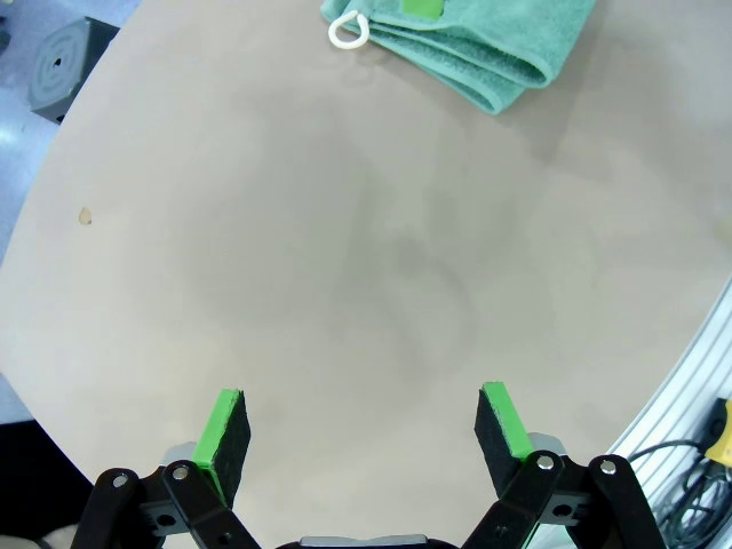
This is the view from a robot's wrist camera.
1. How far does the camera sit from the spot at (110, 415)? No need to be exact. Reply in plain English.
In camera coordinates, the spot at (110, 415) has a depth of 342 millimetres.
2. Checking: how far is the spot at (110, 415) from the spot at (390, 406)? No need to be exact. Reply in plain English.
Between the spot at (110, 415) and the spot at (390, 406), the distance is 276 millimetres.
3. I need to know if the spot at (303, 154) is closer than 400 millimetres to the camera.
Yes.
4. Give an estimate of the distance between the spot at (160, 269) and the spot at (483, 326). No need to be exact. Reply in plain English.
The distance from the spot at (160, 269) to the spot at (483, 326) is 262 millimetres.
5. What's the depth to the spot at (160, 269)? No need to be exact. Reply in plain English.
From the lens, the spot at (160, 269) is about 320 millimetres away.
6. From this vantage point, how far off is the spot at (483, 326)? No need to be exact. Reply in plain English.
The depth at the spot at (483, 326) is 293 millimetres.
